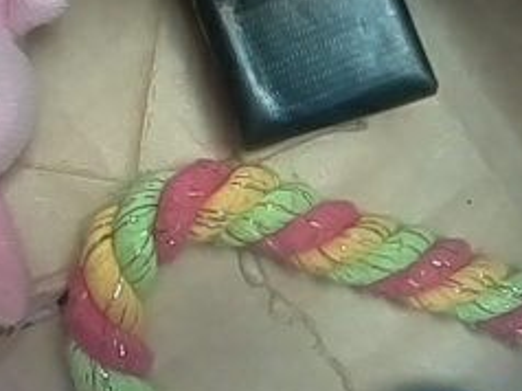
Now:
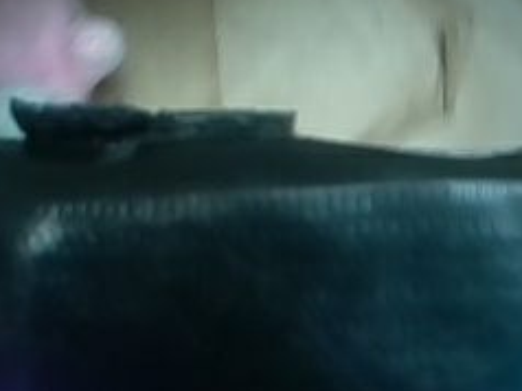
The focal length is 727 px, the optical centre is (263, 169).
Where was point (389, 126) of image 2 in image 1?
hidden
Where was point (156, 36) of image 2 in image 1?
out of view
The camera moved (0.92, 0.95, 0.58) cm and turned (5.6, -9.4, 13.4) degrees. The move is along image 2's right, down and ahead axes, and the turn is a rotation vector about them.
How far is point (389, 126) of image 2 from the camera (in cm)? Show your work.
In image 1: hidden, so can't triangulate
Estimated depth ~ 16.6 cm
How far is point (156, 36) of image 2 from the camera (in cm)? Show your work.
In image 1: out of view, so can't triangulate
Estimated depth ~ 16.8 cm
